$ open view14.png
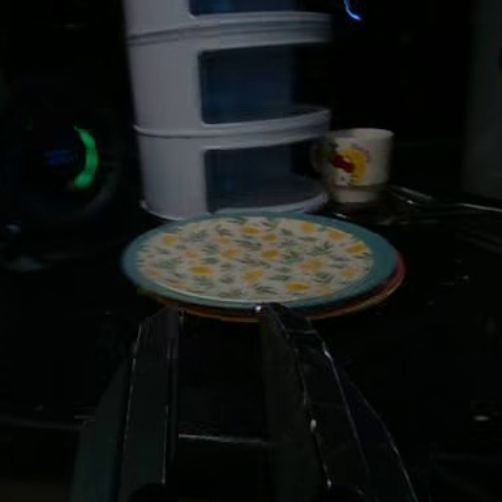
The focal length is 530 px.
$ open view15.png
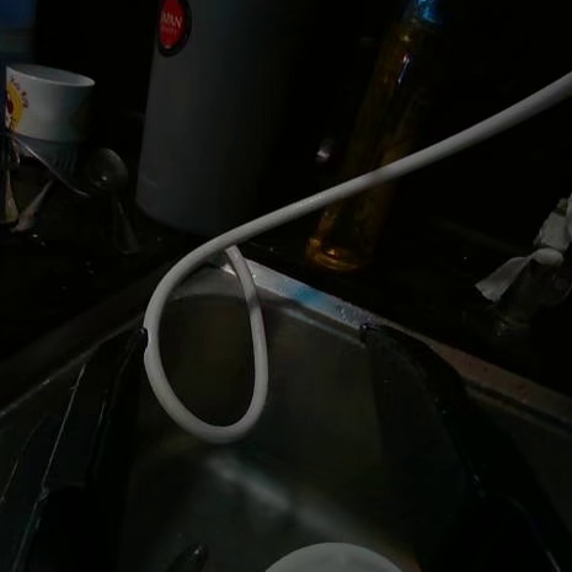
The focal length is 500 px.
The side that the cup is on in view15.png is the left.
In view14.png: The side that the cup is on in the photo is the right.
